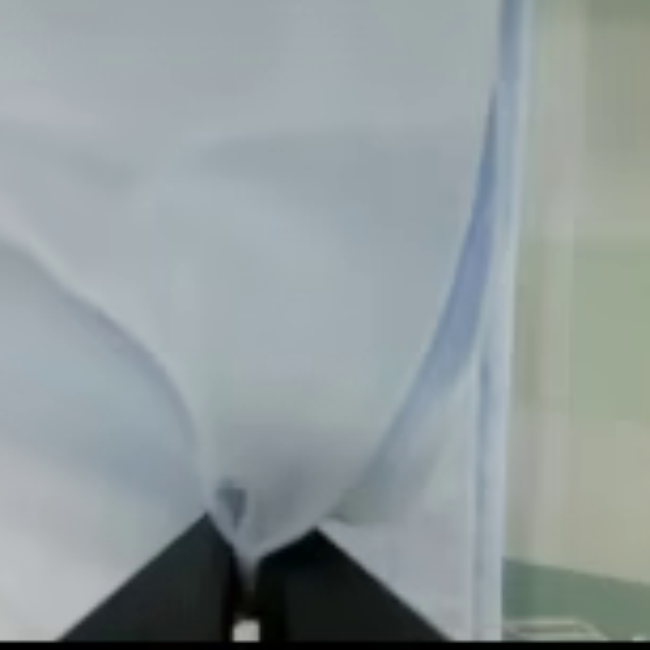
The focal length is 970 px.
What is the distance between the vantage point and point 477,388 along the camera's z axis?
8.90 inches

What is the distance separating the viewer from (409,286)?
0.733ft

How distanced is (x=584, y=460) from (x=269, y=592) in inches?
3.42

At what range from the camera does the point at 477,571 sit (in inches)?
9.82

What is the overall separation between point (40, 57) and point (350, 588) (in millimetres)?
150

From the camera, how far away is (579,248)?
201mm

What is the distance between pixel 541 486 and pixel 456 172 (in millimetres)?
77

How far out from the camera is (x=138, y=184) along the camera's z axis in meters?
0.235

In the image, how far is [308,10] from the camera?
0.666ft

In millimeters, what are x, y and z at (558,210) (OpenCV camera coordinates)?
(46, -23, 199)

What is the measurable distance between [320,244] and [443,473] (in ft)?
0.211

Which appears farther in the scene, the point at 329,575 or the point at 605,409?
the point at 605,409

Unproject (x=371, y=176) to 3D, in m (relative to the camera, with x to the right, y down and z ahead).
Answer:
(0.010, -0.033, 0.216)

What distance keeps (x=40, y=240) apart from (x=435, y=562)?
132 millimetres

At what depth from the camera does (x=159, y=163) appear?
231 mm

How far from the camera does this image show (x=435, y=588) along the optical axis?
25.7 centimetres

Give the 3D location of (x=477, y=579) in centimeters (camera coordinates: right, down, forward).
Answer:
(3.9, 6.5, 25.1)

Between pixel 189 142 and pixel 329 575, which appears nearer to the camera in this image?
pixel 329 575

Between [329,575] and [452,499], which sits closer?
[329,575]

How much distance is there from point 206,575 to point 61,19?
0.139 meters

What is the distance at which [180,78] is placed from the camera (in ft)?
0.721
